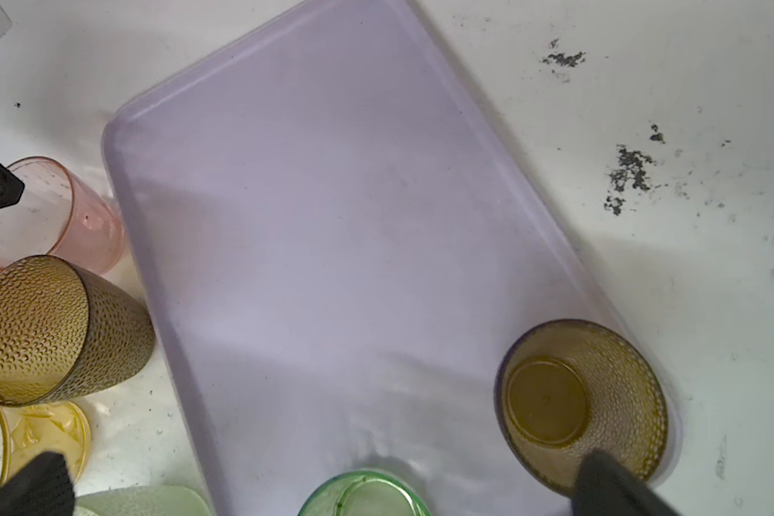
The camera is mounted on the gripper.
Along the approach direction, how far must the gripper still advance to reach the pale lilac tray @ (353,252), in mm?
About 242 millimeters
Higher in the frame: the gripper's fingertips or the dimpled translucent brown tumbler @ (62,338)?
The dimpled translucent brown tumbler @ (62,338)
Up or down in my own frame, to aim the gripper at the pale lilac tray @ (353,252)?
Down
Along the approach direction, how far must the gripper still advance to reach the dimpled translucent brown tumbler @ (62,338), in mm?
About 186 millimeters
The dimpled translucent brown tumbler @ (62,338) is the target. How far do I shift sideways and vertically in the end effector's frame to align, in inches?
6.3 inches to the left, then 5.4 inches down
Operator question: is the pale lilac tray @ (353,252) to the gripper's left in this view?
No
